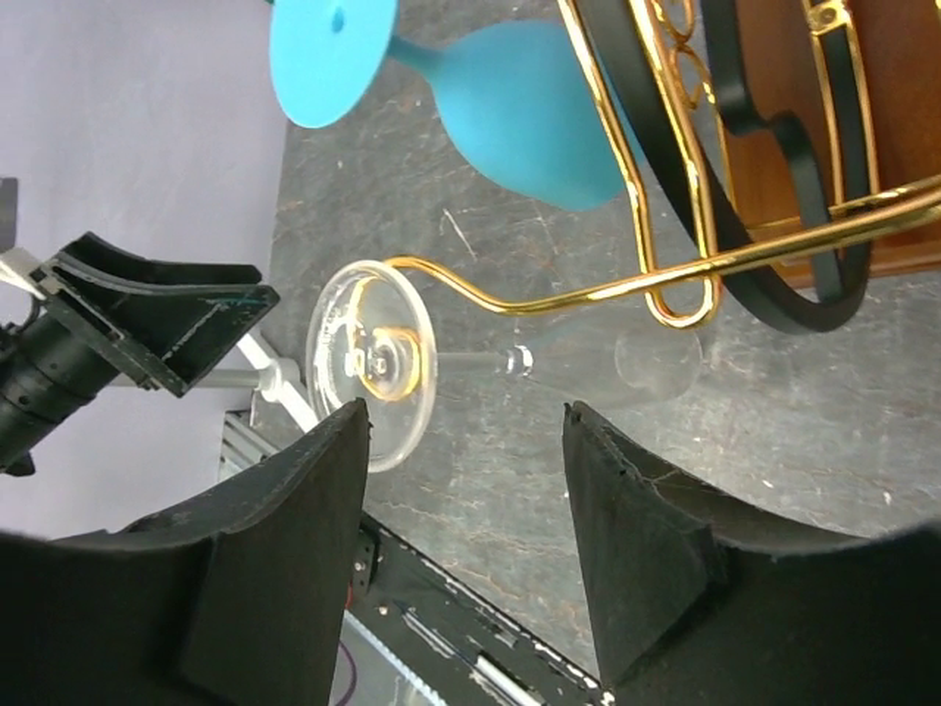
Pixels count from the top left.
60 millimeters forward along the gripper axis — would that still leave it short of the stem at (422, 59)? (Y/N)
Y.
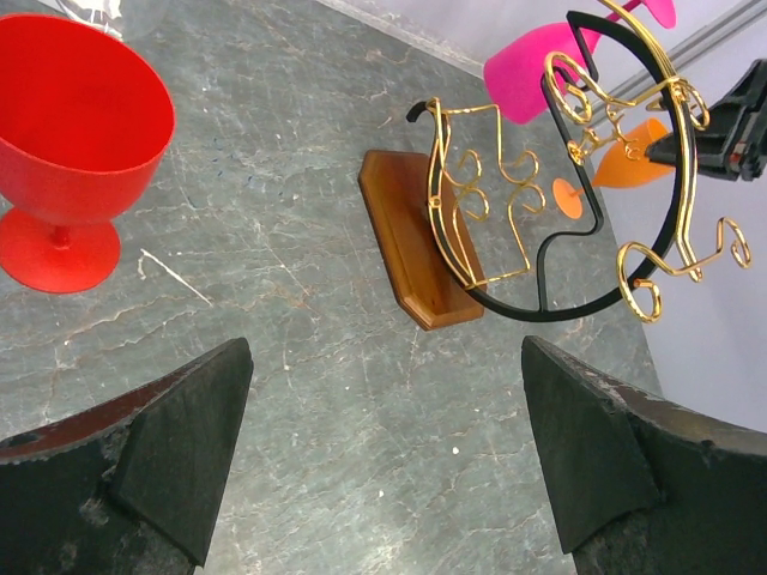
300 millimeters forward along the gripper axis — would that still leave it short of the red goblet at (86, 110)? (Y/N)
N.
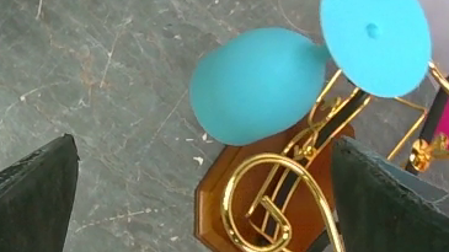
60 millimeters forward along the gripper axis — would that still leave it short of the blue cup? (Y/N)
Y.
